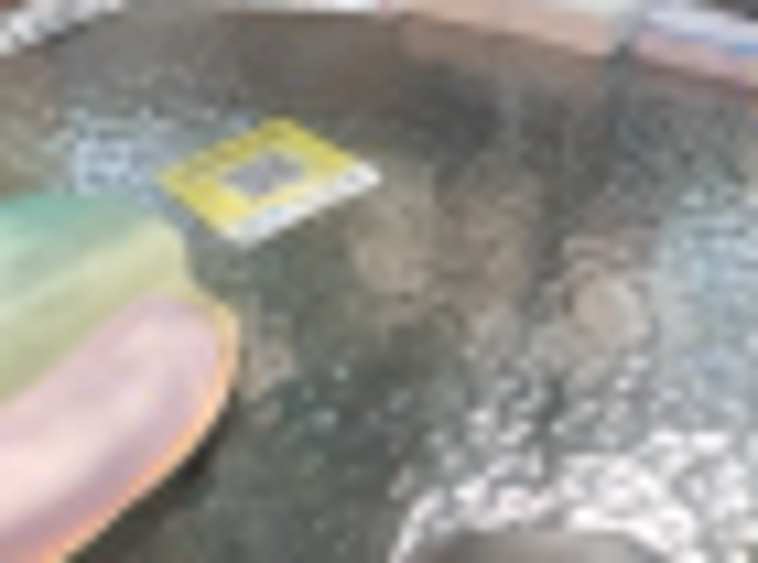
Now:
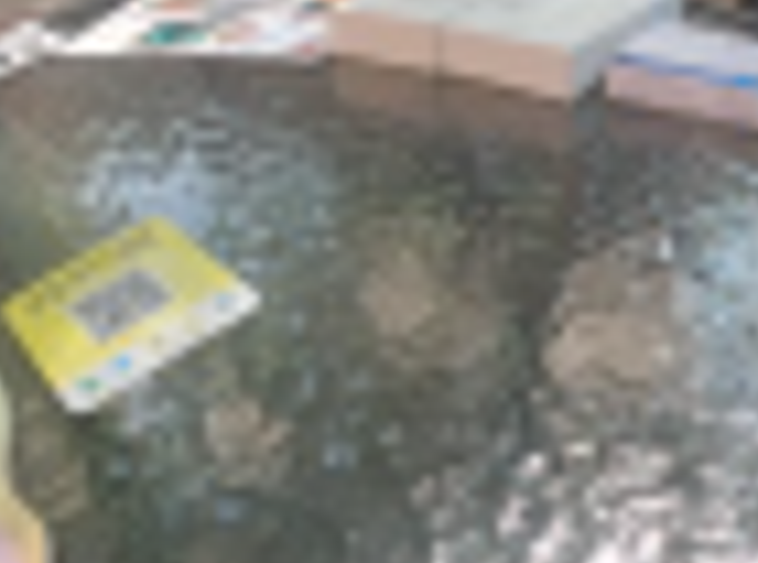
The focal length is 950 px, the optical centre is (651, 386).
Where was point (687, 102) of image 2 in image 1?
[696, 64]
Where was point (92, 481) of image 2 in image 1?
[263, 287]
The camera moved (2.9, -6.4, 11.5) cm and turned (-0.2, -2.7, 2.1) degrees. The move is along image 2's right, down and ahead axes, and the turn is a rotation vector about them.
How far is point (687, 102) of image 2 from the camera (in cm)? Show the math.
Match in image 1: (696, 64)
Lens distortion: too large to triangulate
Depth: about 42.6 cm
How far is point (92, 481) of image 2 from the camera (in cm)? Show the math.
Match in image 1: (263, 287)
Lens distortion: too large to triangulate
Depth: about 24.9 cm
